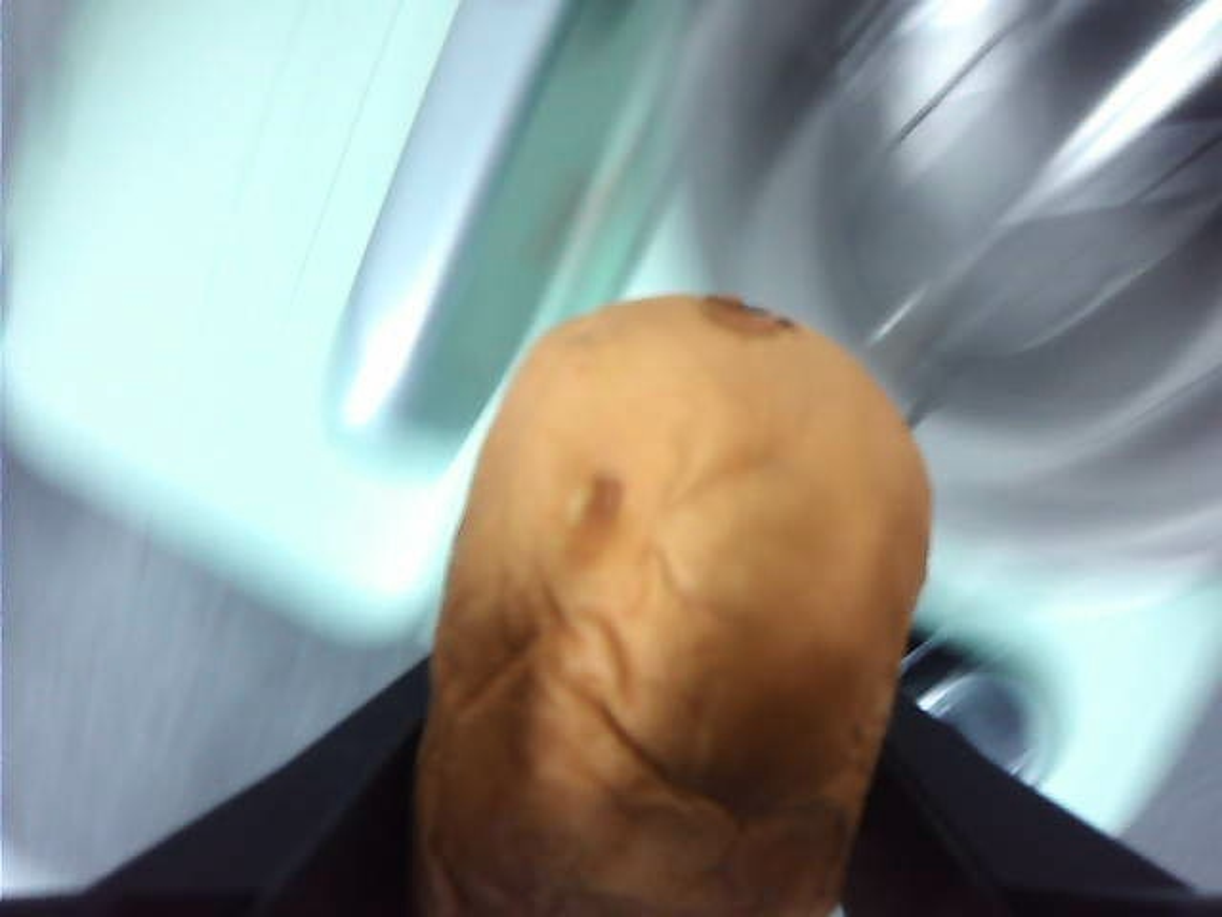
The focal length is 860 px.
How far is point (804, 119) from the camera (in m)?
0.220
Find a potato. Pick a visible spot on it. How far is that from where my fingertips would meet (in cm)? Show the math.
Where the fingertips would meet: pixel (633, 662), depth ≈ 12.3 cm
Potato: pixel (690, 562), depth ≈ 6.9 cm
Ahead = object depth - fingertip depth = 6.9 - 12.3 = -5.4 cm
Right of the fingertips ≈ 0.4 cm
Down from the fingertips ≈ -2.1 cm
Straight-line distance = sqrt(ahead^2 + right^2 + down^2) = sqrt((-5.4)^2 + 0.4^2 + (-2.1)^2) = 5.8 cm
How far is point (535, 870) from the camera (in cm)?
7.0
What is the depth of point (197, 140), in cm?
24.2
